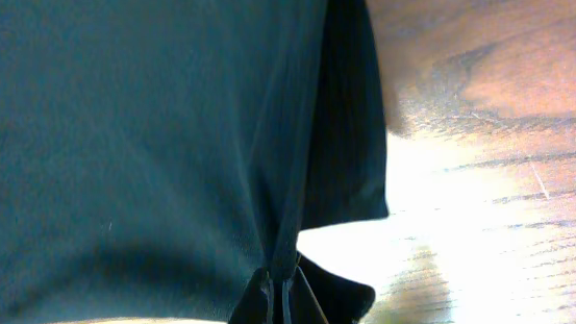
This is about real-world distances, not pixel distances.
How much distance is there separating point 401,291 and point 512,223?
72 mm

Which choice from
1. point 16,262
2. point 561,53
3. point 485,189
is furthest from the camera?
point 16,262

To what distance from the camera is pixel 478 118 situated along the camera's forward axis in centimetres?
16.2

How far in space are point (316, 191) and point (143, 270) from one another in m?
0.137

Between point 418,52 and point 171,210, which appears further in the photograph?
point 171,210

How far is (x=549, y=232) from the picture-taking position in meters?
0.169

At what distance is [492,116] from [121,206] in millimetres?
218

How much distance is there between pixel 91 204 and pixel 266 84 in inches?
5.71

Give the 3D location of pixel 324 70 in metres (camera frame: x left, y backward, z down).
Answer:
(-0.018, -0.172, -0.046)

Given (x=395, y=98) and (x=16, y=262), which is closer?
(x=395, y=98)

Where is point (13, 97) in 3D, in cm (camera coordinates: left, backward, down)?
(17.3, -20.6, -4.1)

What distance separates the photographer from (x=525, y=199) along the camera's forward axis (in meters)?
0.168

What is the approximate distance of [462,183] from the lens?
174 millimetres

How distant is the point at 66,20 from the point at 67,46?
14mm

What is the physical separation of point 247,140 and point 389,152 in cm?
7.6

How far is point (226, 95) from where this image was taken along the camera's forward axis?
181mm

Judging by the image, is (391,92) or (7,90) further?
(7,90)

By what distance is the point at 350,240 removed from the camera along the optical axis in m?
0.201

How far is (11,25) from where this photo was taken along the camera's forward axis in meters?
0.190

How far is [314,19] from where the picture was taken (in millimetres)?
164

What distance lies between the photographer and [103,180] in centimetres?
21.3

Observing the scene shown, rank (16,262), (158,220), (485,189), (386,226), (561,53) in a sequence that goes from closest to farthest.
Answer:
(561,53)
(485,189)
(386,226)
(158,220)
(16,262)

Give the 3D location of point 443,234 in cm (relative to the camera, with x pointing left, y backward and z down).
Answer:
(-8.4, -18.5, 4.0)
